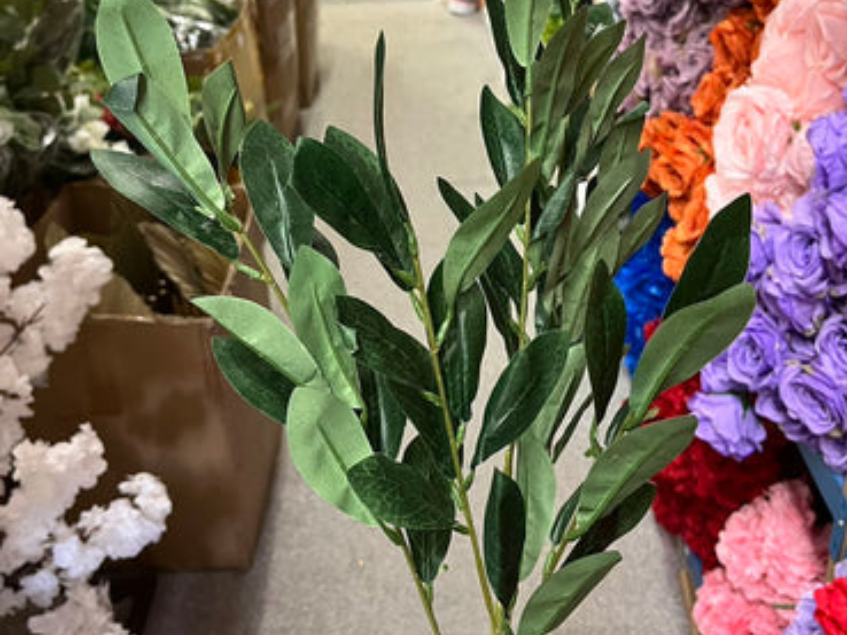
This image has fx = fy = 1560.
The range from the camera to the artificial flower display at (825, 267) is 1.74 m.
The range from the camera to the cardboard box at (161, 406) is 2.41 m.
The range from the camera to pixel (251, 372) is 1.34 m.
